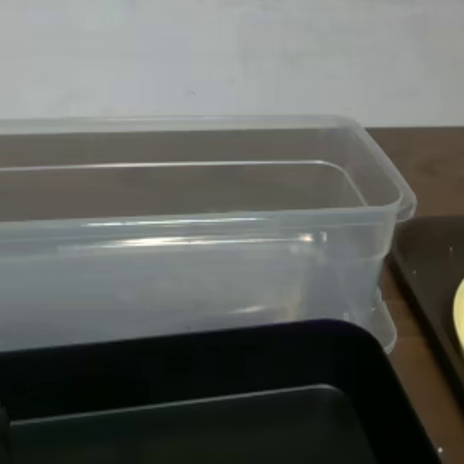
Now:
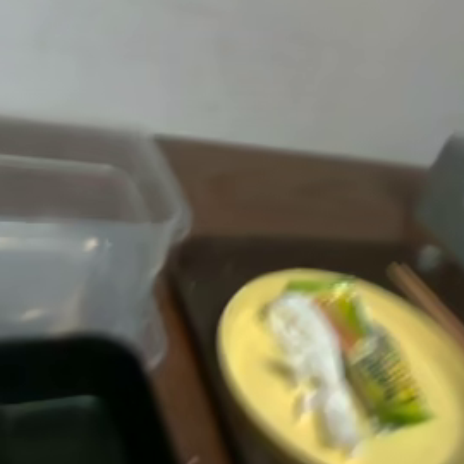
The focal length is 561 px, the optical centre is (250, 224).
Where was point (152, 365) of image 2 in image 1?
[387, 351]
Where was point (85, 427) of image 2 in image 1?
[327, 412]
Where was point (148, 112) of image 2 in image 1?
[347, 107]
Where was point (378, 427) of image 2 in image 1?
out of view
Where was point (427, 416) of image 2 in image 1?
out of view
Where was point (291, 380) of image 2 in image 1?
out of view
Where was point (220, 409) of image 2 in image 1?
out of view
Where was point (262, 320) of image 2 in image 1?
out of view
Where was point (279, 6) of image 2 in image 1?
out of view
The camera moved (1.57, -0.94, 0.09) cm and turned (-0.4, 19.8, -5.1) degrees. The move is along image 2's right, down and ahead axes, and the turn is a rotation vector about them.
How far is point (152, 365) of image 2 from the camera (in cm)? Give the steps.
Same point in image 1: (387, 351)
Lens distortion: small
With the camera's turn undone = (387, 351) rotated by (0.4, -19.8, 5.1) degrees = (179, 347)
Parallax in x = 179 − 152 = 27 px
Pixels from centre = 179 − 250 = -71 px
Depth = (focal length × move right − pixels from centre × move ahead) / parallax = (561 × 1.57 − (-71) × 0.09) / 27 = (880.77 − (-6.39)) / 27 = 887.16 / 27 = 32.9 cm
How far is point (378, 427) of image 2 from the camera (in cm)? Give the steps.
Same point in image 1: out of view, so can't triangulate
Depth by eye ≈ 34.4 cm
